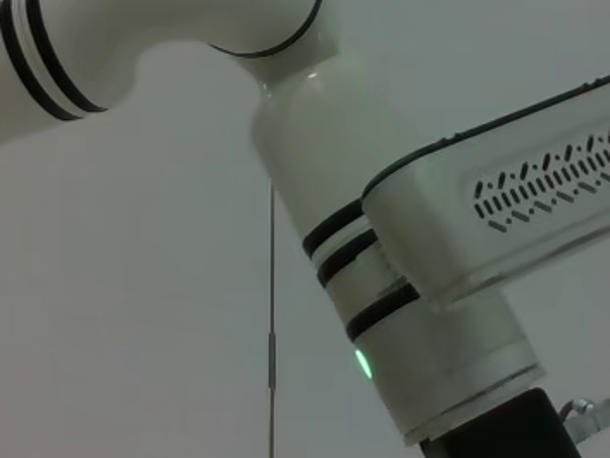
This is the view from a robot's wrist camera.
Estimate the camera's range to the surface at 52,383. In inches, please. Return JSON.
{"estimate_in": 31.3}
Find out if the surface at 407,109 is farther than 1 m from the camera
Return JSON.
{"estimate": false}
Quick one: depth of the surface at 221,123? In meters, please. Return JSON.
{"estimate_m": 0.805}
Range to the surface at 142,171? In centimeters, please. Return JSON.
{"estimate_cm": 79.8}
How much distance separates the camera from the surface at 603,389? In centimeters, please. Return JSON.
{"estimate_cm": 85.6}
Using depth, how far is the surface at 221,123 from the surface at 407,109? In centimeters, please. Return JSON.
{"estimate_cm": 14.6}
